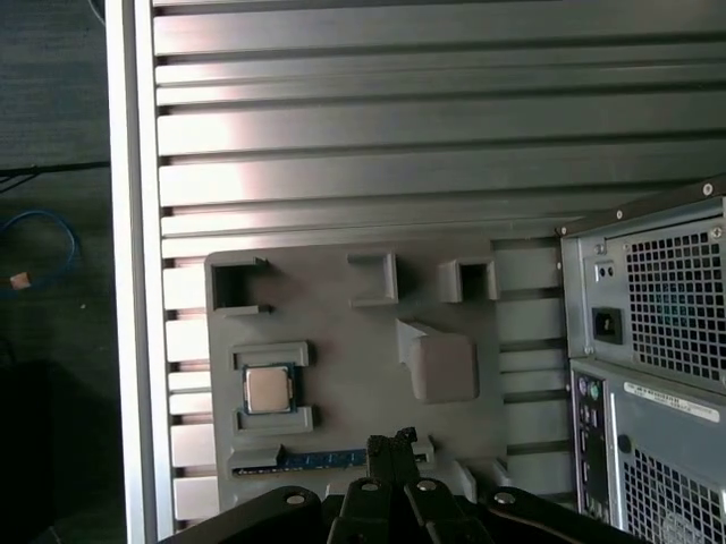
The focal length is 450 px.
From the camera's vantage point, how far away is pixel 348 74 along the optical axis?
0.353 m

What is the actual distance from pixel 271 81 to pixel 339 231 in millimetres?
131

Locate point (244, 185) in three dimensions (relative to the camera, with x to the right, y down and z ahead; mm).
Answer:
(-91, -72, 348)

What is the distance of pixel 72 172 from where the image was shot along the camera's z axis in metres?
1.203

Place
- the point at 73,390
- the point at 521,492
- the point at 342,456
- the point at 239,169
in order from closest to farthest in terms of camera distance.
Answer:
the point at 521,492 < the point at 342,456 < the point at 239,169 < the point at 73,390

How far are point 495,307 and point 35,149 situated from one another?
4.495 feet

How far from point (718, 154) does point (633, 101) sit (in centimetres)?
8.0

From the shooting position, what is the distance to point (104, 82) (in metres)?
1.215

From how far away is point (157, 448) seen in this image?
34.0 cm

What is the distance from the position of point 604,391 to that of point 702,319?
8.7 cm

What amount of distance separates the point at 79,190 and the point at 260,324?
44.66 inches

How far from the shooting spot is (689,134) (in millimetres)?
356

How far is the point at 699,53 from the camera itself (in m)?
0.357

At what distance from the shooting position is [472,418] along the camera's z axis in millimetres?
339

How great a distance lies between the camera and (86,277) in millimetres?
1190

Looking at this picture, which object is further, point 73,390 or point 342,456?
point 73,390

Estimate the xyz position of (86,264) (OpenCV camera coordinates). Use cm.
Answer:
(-73.5, -3.6, 119.2)

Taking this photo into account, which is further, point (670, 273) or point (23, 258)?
point (23, 258)

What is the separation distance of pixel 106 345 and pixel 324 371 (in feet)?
3.499

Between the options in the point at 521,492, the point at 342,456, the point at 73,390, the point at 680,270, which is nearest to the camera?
the point at 521,492

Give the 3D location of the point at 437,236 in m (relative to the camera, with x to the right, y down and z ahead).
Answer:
(0.059, -0.033, 0.350)

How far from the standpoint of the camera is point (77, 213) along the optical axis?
1199mm

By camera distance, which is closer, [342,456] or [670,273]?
[670,273]
